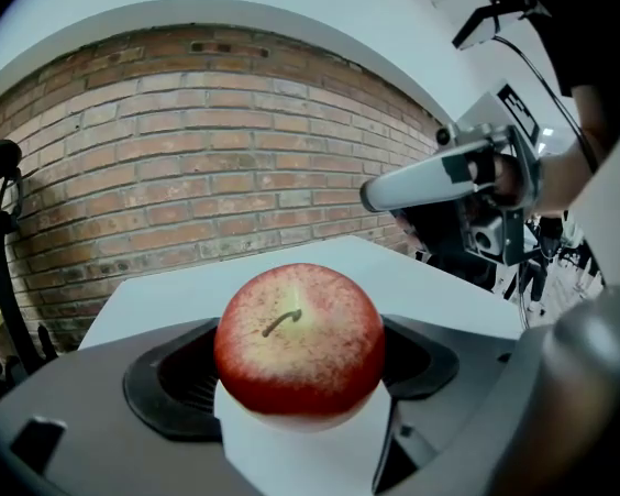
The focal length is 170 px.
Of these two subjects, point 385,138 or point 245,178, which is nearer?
point 245,178

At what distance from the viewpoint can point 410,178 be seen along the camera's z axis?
8.5 centimetres

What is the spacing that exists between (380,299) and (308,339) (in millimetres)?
275

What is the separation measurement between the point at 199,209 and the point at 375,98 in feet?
2.553

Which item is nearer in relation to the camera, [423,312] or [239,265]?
[423,312]

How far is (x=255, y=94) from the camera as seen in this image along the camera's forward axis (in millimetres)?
330

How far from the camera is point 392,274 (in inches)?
15.00

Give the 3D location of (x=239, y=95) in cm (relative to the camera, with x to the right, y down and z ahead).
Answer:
(-17.8, -39.5, 31.1)

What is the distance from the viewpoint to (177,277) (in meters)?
0.339

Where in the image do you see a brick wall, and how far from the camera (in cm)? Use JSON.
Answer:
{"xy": [203, 163], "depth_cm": 33.3}

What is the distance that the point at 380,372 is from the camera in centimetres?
7.6

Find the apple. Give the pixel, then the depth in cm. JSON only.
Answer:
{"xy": [299, 339], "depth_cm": 7.1}

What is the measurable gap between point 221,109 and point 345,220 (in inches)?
20.91

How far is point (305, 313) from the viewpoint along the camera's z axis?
2.98 inches

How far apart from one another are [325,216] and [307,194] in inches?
4.19

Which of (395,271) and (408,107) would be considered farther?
(408,107)

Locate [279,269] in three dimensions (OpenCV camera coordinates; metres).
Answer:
(-0.017, 0.013, 0.094)

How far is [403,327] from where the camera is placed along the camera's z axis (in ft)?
0.257

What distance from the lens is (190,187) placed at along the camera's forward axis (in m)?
0.334
